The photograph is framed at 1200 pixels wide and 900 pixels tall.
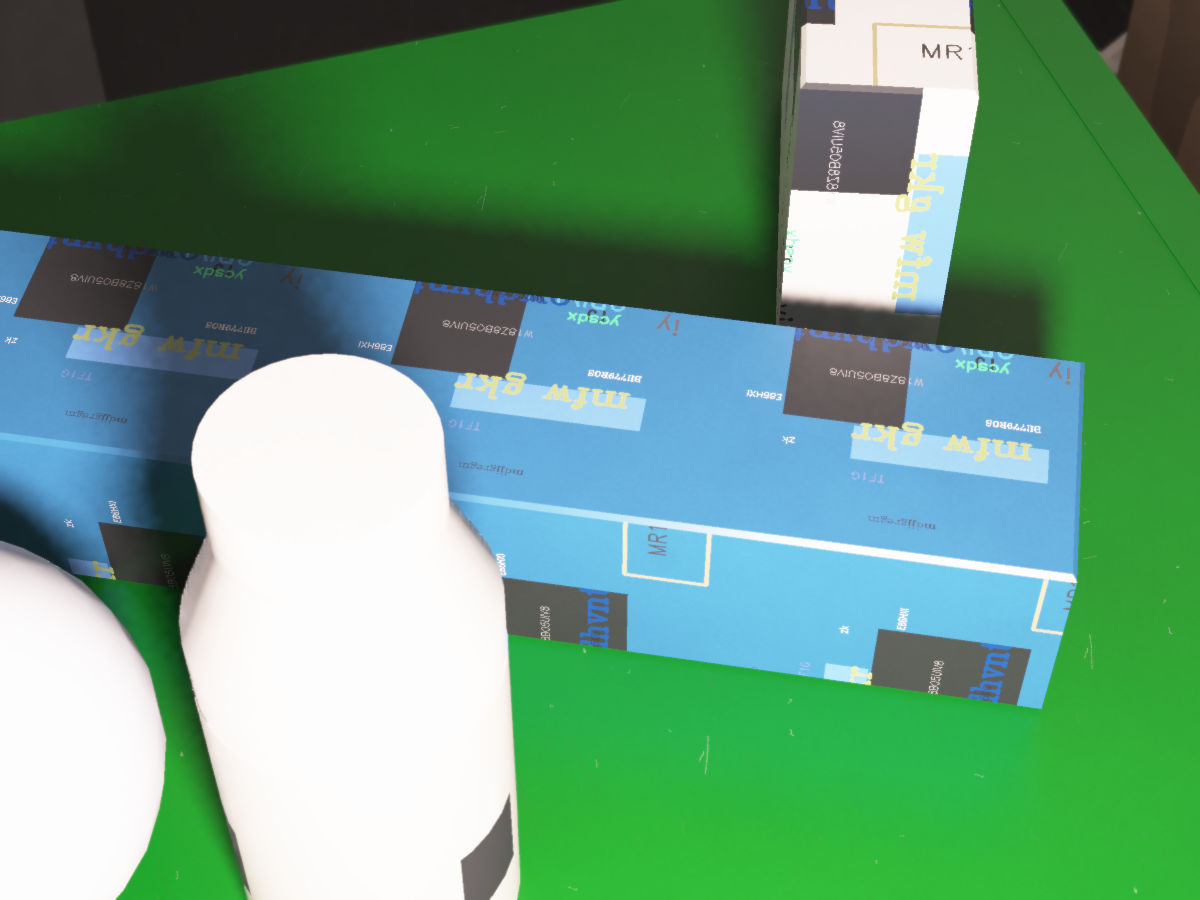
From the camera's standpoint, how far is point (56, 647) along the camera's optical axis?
0.976 feet

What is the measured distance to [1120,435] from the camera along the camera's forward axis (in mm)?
398

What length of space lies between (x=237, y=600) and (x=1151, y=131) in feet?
0.847

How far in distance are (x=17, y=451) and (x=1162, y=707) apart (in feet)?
0.632

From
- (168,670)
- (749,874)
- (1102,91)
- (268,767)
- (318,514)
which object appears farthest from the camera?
(1102,91)

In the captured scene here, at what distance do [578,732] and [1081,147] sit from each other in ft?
0.576

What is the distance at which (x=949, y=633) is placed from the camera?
34.7 cm

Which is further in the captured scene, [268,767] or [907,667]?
[907,667]

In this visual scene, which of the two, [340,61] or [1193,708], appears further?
[340,61]

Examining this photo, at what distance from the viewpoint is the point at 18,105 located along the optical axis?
2529 millimetres

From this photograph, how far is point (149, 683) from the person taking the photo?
31.7 centimetres

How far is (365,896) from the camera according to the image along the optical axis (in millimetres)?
301

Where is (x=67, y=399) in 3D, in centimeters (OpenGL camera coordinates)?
(-8.7, 0.8, -35.5)

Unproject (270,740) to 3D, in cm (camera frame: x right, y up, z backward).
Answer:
(-4.1, -3.7, -27.3)

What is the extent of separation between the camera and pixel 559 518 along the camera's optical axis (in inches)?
13.45

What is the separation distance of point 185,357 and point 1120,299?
0.180 meters

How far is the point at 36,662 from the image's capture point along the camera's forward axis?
0.294 metres
